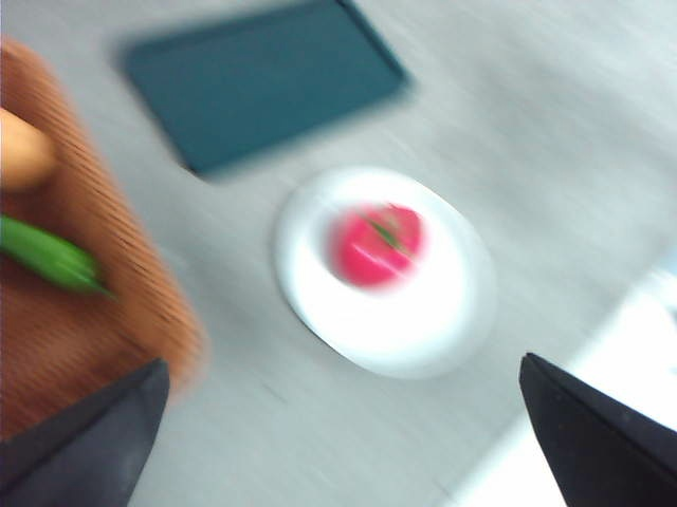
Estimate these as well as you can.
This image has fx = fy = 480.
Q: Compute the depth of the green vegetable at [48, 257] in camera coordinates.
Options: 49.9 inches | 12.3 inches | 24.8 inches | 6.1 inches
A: 12.3 inches
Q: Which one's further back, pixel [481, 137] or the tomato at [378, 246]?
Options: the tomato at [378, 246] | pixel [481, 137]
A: pixel [481, 137]
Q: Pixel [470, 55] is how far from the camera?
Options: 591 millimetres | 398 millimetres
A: 591 millimetres
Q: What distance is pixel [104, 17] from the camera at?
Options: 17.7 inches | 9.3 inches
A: 17.7 inches
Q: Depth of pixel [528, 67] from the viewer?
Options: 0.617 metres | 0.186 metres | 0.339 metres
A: 0.617 metres
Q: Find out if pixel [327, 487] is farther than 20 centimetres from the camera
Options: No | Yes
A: Yes
